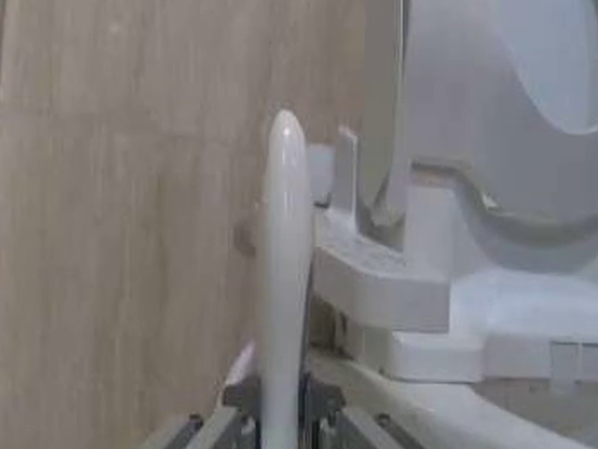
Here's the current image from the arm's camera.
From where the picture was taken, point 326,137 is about 0.89 m away.
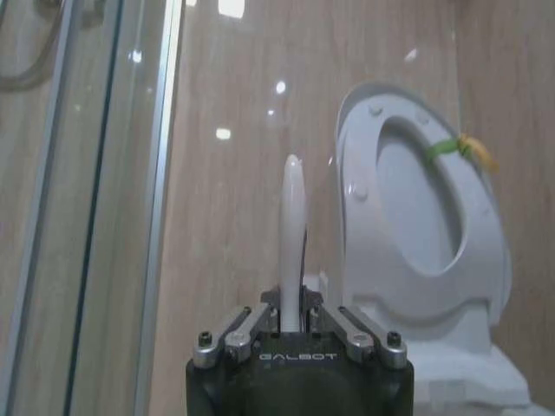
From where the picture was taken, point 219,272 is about 0.87 m away.
